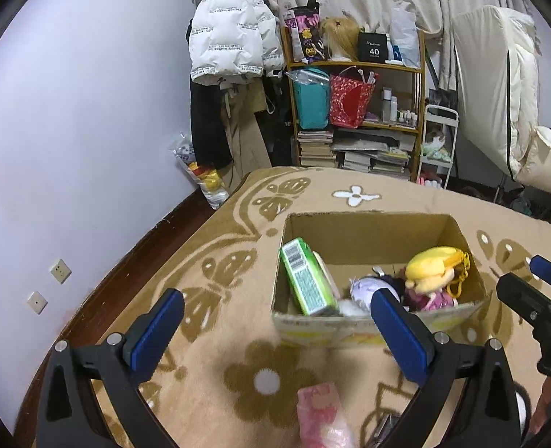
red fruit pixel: not in this picture
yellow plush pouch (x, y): [434, 265]
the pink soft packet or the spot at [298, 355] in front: the pink soft packet
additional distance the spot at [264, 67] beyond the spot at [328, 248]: 20.0 inches
